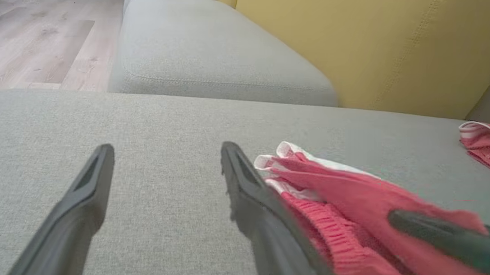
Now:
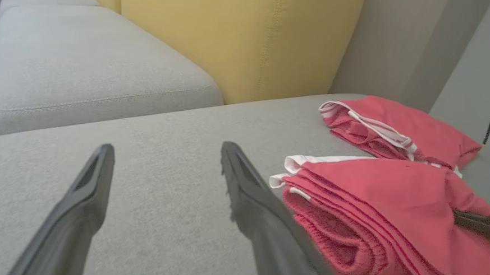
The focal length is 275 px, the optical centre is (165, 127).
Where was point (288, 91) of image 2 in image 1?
[415, 109]
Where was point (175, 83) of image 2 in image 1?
[293, 80]
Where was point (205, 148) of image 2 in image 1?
[332, 137]
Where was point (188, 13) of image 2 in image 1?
[314, 15]
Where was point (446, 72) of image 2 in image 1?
out of view
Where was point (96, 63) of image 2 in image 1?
[219, 50]
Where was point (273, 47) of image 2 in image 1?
[409, 59]
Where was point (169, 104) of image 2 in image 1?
[284, 98]
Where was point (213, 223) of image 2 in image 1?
hidden
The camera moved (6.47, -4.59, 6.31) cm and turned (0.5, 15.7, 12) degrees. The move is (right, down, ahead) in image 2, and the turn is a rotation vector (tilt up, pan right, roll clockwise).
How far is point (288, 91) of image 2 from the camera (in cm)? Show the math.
Match in image 1: (415, 109)
Lens distortion: too large to triangulate
Depth: about 69.8 cm
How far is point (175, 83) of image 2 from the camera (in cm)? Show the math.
Match in image 1: (293, 80)
Lens distortion: small
With the camera's turn undone = (293, 80) rotated by (-0.5, -15.7, -12) degrees = (199, 70)
Disparity in x = 199 - 175 = 24 px
Pixels from centre = 199 - 165 = 34 px
Depth = (focal length * move right - pixels from centre * move ahead) / disparity = (275 * 6.47 - 34 * 6.31) / 24 = (1779.25 - 214.54) / 24 = 1564.71 / 24 = 65.2 cm
